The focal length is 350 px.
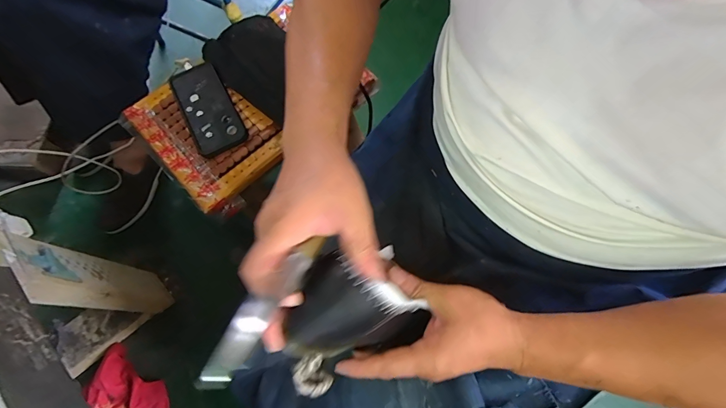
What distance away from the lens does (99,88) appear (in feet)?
2.57

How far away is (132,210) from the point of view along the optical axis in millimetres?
1042

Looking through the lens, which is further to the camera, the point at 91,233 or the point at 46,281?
the point at 91,233

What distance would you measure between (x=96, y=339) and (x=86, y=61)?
0.62m

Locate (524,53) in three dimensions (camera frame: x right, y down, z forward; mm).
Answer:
(108, -100, 236)

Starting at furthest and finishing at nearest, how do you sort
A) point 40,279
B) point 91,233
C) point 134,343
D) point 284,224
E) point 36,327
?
point 91,233, point 134,343, point 40,279, point 36,327, point 284,224

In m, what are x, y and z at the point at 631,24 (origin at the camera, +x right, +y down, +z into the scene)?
(0.141, -0.094, 0.186)

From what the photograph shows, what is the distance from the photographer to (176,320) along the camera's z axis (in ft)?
3.03

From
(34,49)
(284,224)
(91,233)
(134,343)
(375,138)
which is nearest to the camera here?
(284,224)

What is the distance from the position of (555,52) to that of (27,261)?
2.385 ft

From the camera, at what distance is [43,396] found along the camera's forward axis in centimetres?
24.5

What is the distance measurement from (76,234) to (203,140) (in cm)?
68.8

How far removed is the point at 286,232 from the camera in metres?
0.24

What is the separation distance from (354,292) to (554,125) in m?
0.18

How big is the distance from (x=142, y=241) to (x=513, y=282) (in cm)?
101.7

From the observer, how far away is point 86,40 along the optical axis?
70.4 centimetres

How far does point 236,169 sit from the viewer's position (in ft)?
1.82

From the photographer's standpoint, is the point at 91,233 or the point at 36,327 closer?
the point at 36,327

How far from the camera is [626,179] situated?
21.7 cm

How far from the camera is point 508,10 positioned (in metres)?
0.23

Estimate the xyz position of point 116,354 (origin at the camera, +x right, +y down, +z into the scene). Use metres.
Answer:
(-0.580, 0.355, 0.833)

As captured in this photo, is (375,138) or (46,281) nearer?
(375,138)

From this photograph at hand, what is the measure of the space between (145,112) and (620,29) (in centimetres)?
65.3
